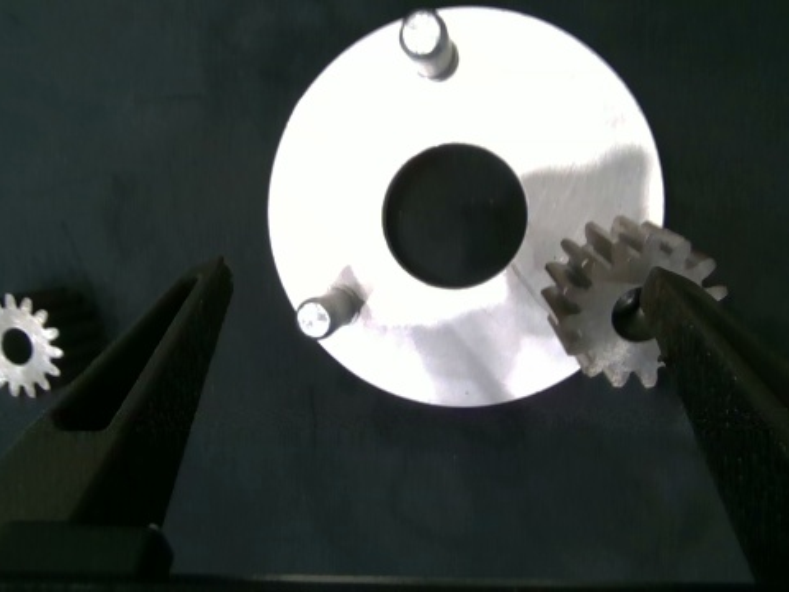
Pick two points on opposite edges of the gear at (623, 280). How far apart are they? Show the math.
True span ≈ 4.1 cm
Edge pixels: (580, 364), (653, 223)
Apparent span = √((653 − 580)² + (364 − 223)²) = 159 px
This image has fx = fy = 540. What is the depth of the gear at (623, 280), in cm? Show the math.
Distance from the camera = focal length × true span ÷ apparent span = 540 × 4.1 ÷ 159 = 13.9 cm
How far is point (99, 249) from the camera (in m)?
0.22
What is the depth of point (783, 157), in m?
0.17
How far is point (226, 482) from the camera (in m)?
0.23
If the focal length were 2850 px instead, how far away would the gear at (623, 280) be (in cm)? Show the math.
Distance from the camera = focal length × true span ÷ apparent span = 2850 × 4.1 ÷ 159 = 73.5 cm
